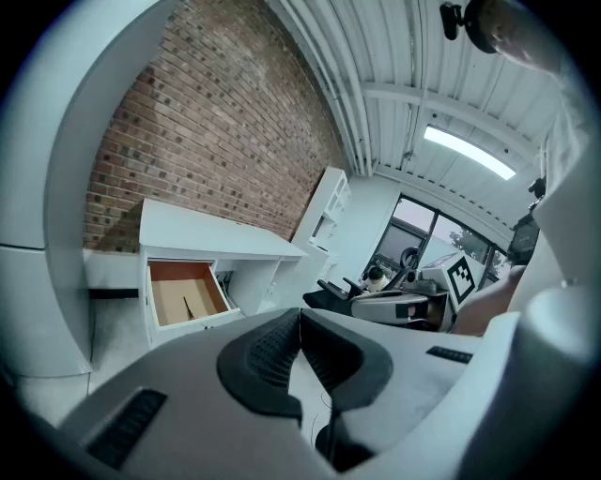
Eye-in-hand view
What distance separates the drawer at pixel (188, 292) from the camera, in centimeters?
54.3
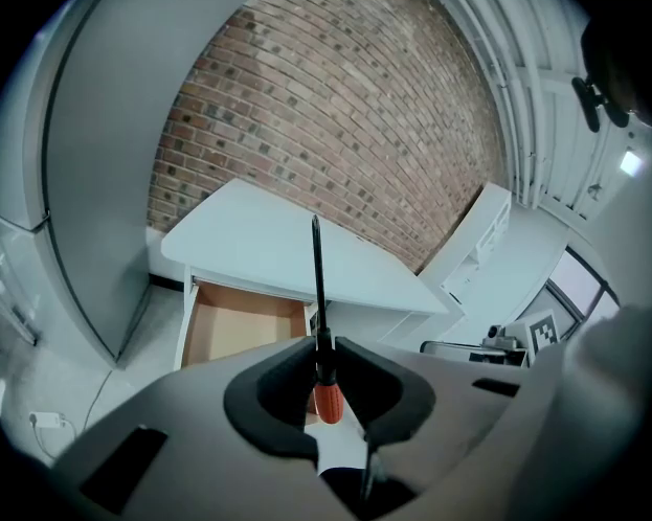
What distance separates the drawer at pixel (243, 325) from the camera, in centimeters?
39.9
